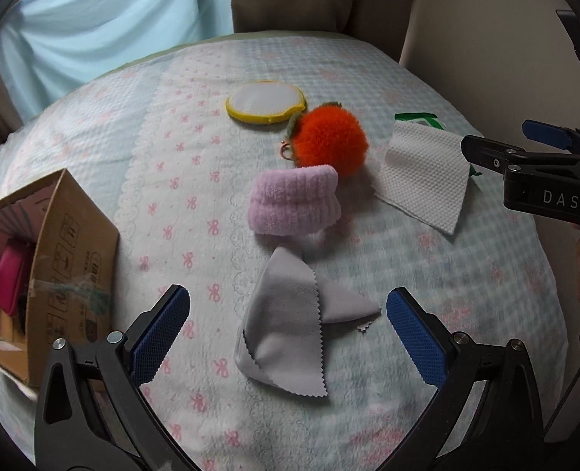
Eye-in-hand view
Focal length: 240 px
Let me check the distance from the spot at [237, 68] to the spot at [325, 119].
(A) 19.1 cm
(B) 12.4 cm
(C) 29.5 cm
(C)
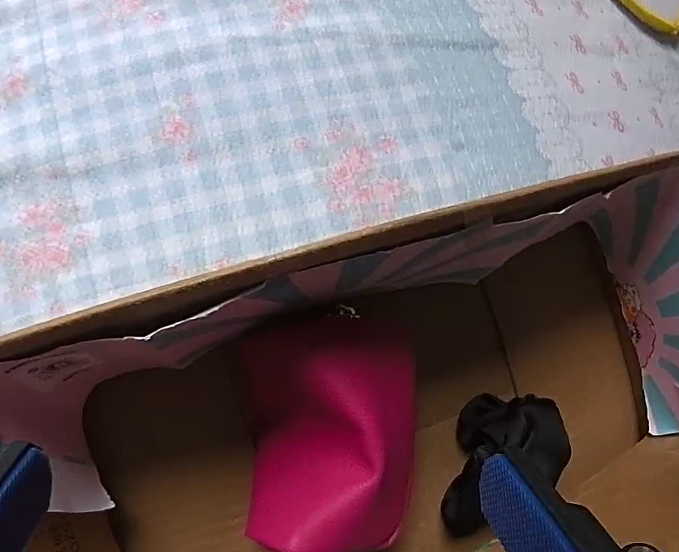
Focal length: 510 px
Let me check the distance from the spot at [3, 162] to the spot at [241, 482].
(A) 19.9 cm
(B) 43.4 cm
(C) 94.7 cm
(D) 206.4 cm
(A)
